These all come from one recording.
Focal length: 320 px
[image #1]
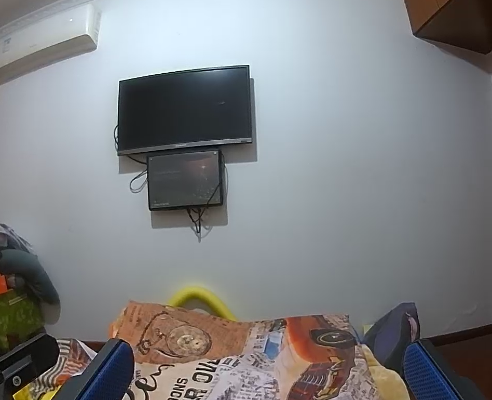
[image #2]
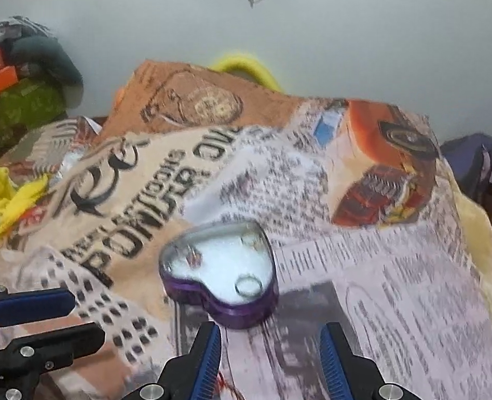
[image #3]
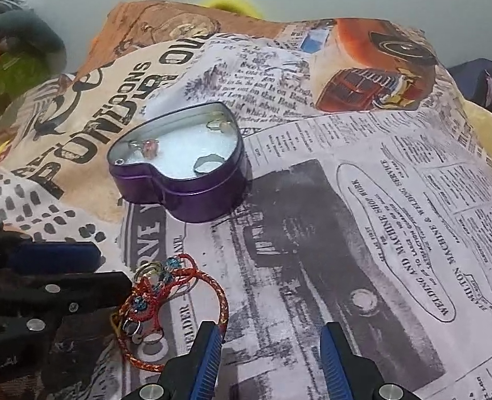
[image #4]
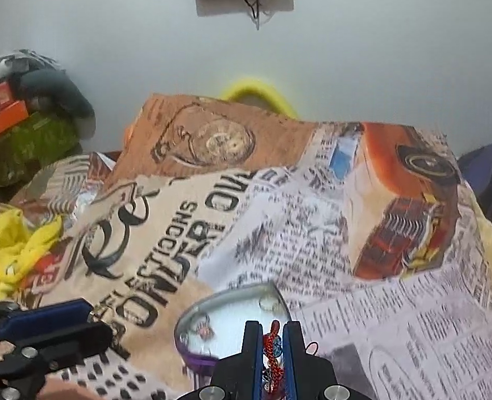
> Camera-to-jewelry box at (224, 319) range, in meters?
0.26
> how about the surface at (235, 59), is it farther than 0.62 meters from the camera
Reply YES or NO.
YES.
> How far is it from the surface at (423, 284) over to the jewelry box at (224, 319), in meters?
0.21
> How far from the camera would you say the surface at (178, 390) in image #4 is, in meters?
0.22
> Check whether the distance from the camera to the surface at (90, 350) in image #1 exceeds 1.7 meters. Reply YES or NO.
NO.
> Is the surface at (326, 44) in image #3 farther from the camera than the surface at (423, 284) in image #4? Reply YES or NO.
YES.
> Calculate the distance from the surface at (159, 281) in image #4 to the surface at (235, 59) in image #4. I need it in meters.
1.27
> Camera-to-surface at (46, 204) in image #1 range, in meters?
1.70
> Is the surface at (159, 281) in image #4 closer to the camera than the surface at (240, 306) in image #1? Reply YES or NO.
YES.
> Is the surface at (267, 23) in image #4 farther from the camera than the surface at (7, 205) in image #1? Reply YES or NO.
NO.
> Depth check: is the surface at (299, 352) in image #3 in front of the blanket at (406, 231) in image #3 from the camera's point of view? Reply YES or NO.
YES.
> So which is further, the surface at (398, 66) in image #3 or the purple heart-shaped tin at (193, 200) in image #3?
surface at (398, 66) in image #3
